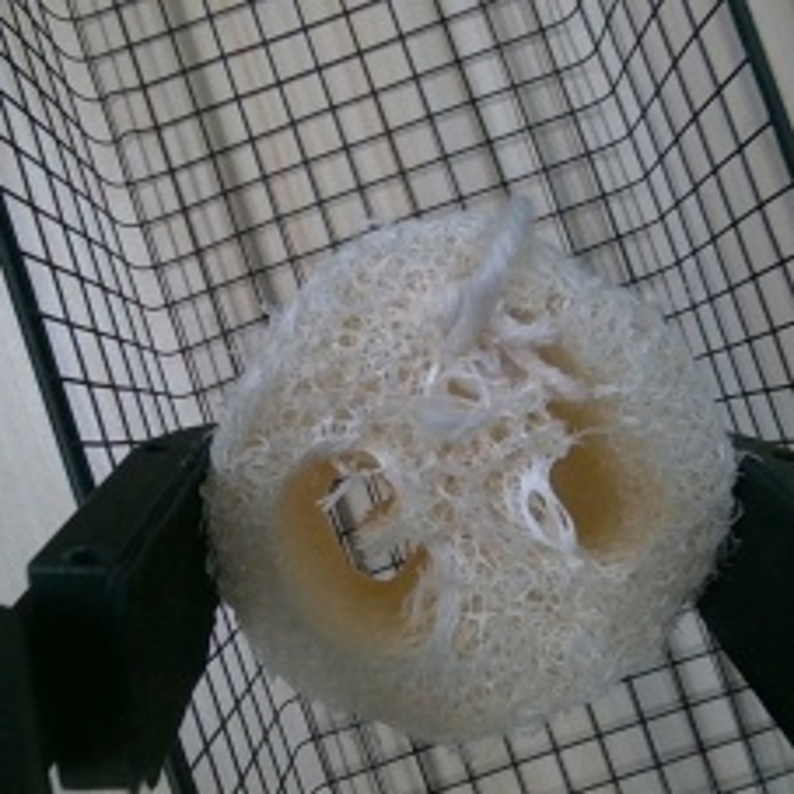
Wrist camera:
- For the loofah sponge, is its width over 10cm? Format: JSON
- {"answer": false}
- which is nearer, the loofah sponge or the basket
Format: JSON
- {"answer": "loofah sponge"}
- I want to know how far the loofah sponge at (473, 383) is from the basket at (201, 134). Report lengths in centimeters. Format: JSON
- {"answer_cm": 17.7}
